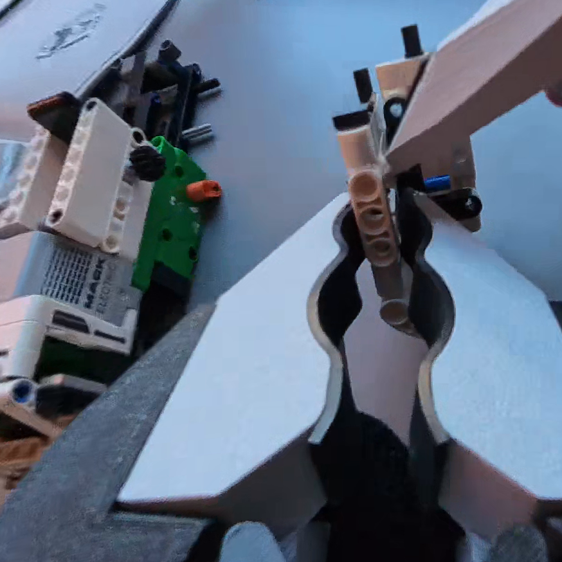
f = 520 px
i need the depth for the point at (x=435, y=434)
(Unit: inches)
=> around 2.7 inches
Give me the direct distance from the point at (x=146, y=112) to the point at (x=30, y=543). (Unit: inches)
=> around 9.1 inches
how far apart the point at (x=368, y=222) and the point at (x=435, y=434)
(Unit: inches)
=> around 2.3 inches
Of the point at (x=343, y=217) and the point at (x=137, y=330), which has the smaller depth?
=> the point at (x=343, y=217)
